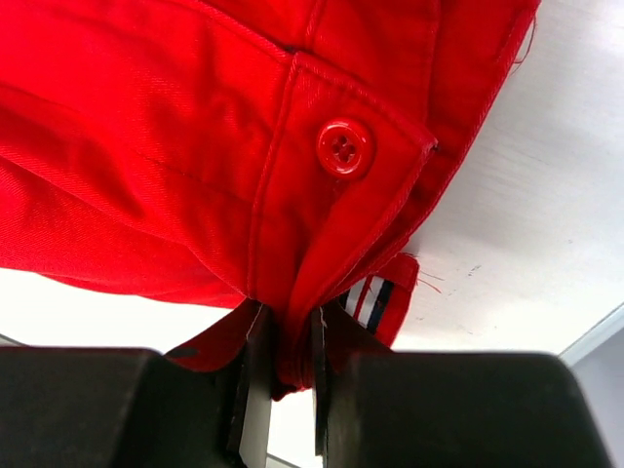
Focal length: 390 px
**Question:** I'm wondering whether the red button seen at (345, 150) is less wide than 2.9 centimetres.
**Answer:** Yes

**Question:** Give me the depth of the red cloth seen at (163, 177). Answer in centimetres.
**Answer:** 13.7 centimetres

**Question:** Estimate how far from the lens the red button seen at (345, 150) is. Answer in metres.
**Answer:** 0.114 metres

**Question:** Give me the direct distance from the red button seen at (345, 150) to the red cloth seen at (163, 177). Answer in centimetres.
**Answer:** 6.6 centimetres

